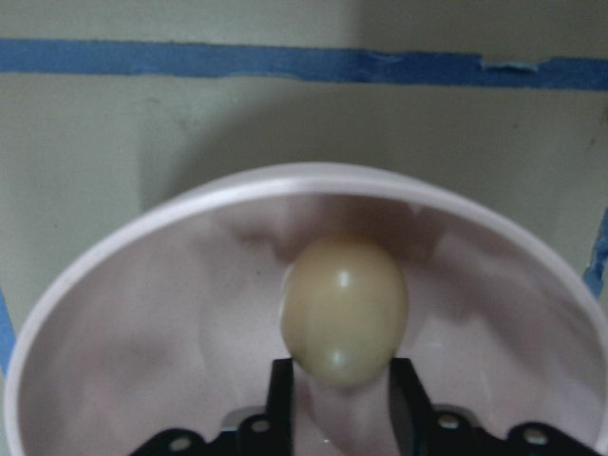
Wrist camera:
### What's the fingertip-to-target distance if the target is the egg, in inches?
About 1.6 inches.

